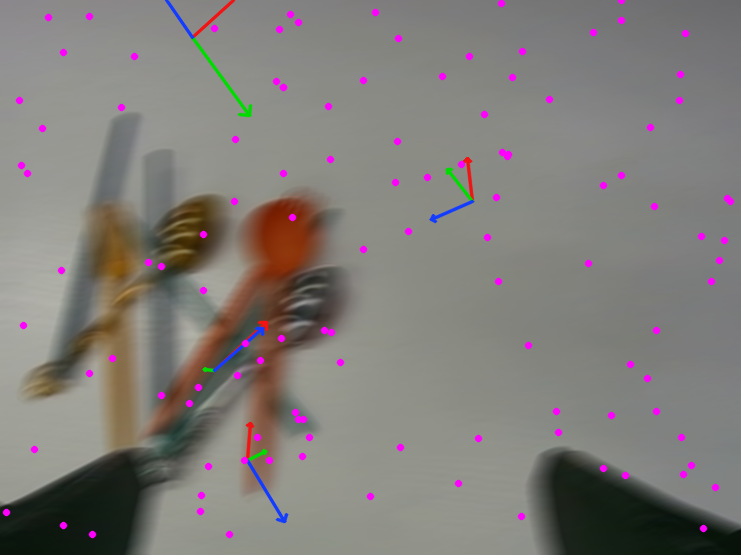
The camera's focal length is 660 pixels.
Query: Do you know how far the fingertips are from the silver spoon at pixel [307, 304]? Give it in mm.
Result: Looks like 248 mm.
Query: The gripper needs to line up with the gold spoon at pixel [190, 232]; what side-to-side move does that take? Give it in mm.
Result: It comes to 93 mm to the left.
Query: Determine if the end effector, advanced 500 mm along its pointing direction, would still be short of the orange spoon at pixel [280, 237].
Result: No.
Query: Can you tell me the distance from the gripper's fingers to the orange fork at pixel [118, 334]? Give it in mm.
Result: The gap is 296 mm.
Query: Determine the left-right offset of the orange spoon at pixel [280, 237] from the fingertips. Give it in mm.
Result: 38 mm to the left, approximately.
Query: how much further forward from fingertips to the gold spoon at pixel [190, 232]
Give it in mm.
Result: 247 mm forward.
